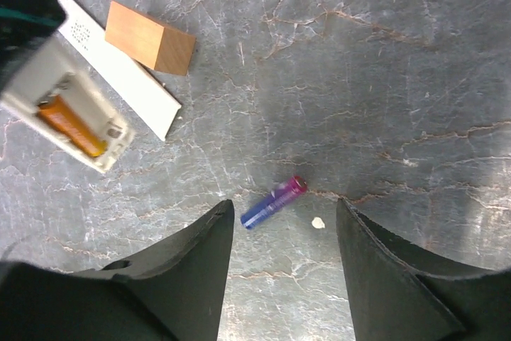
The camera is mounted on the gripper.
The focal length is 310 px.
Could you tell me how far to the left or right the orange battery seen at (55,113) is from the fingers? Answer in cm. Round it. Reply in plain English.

For the orange battery seen at (55,113): 9 cm left.

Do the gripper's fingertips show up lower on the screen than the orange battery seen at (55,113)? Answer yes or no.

Yes.

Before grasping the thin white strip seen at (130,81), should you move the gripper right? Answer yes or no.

No

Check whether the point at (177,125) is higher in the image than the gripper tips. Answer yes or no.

Yes.

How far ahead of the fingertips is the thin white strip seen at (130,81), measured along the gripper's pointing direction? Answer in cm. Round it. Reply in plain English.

10 cm in the pointing direction.

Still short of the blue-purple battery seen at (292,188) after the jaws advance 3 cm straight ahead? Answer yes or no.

No

